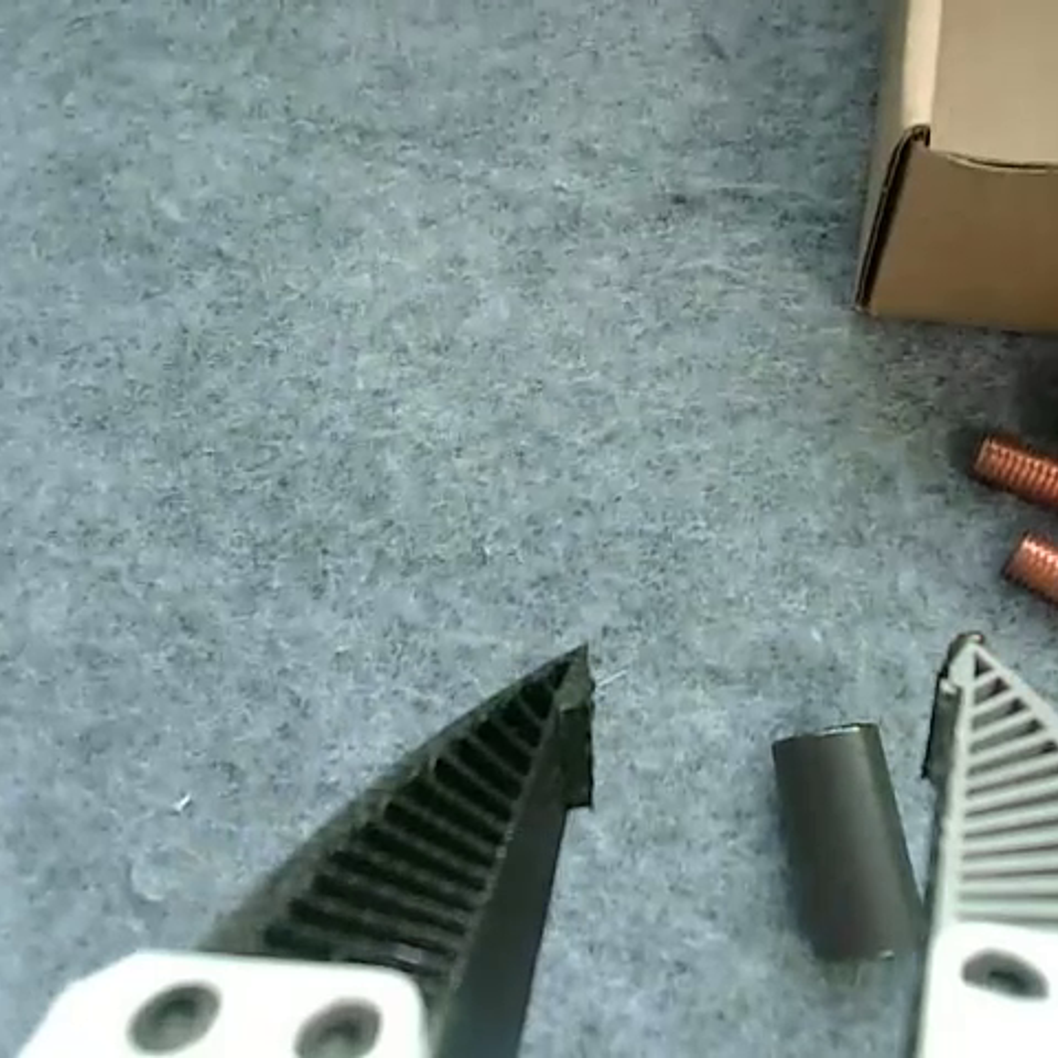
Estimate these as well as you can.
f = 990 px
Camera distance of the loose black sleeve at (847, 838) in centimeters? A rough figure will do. 15 cm
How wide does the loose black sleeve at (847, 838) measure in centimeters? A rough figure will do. 2 cm
